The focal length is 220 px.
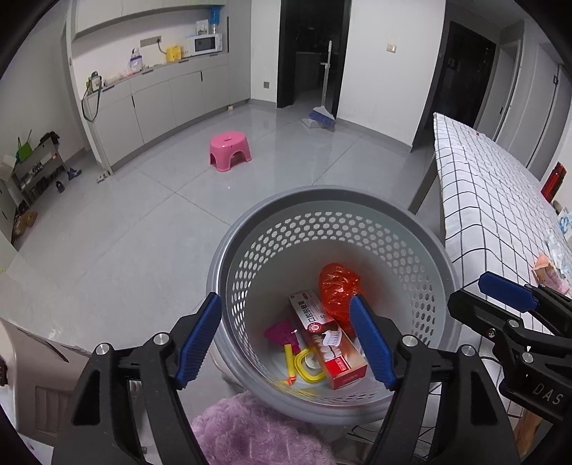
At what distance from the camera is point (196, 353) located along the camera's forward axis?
73 millimetres

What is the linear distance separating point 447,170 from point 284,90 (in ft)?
8.75

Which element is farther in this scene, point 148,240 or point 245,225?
point 148,240

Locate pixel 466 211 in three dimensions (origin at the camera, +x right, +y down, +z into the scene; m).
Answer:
(0.277, -0.042, 0.253)

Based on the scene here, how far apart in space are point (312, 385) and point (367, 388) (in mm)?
166

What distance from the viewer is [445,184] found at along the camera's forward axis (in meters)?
0.34

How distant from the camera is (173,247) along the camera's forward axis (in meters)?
1.06

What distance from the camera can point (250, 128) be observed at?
1998 millimetres

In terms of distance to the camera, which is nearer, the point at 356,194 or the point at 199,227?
the point at 356,194

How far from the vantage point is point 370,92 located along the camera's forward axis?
1768 mm

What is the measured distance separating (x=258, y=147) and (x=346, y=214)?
1655 mm

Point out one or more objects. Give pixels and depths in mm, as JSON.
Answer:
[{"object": "grey perforated plastic basket", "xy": [422, 250], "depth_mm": 235}, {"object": "crumpled red plastic bag", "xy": [338, 286], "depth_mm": 308}]

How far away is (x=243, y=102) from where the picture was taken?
8.270ft

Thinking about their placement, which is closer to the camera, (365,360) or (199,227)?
(365,360)

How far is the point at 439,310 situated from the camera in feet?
0.62

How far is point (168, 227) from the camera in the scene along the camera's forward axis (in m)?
1.15

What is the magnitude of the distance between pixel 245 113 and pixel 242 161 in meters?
1.20

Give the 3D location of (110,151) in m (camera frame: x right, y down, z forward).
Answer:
(-1.605, -0.804, 1.401)
